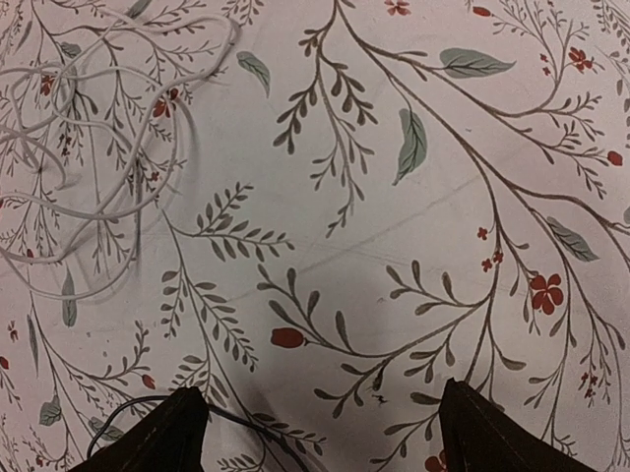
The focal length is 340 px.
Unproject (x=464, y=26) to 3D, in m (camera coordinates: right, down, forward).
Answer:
(0.060, -0.085, 0.110)

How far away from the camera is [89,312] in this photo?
116mm

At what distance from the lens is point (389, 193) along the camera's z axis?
0.11 meters

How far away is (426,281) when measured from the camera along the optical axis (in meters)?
0.10

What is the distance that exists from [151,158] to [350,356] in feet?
0.34

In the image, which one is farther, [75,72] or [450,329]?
[75,72]

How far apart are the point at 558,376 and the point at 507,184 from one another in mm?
77

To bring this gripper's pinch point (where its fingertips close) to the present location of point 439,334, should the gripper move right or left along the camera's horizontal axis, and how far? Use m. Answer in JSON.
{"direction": "right", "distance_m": 0.040}

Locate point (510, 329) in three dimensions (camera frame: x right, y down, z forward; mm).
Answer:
(68, 34, 101)

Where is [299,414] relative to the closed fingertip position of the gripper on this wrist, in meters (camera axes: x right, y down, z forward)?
(-0.007, 0.011, 0.012)

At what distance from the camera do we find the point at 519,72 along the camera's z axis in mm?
107

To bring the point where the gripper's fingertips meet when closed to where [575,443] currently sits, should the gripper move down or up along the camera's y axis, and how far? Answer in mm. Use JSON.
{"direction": "down", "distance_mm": 37}

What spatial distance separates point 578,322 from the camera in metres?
0.10

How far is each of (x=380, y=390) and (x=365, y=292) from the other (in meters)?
0.04

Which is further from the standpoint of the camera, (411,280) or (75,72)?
(75,72)

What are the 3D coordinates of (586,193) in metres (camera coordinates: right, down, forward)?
(0.105, -0.016, 0.101)

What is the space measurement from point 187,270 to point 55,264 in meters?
0.07

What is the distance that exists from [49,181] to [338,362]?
0.15 m

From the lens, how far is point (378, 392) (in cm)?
10.4

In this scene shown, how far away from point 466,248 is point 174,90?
125mm

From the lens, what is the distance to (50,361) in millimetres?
116

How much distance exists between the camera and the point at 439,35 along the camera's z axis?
111mm

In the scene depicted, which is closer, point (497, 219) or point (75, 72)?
point (497, 219)

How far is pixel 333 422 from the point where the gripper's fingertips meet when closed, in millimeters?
18

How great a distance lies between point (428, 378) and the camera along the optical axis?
103mm
